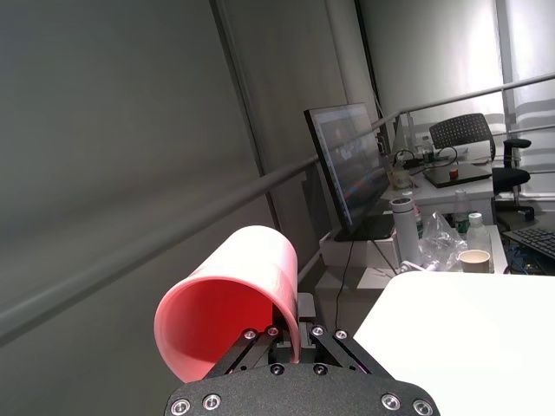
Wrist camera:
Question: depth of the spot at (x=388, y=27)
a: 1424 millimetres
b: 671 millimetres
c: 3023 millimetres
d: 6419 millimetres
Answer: c: 3023 millimetres

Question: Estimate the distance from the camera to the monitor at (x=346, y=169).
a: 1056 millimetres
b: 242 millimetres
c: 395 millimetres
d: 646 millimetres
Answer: a: 1056 millimetres

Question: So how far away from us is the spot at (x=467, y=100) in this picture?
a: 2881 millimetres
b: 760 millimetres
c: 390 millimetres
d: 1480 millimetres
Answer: a: 2881 millimetres

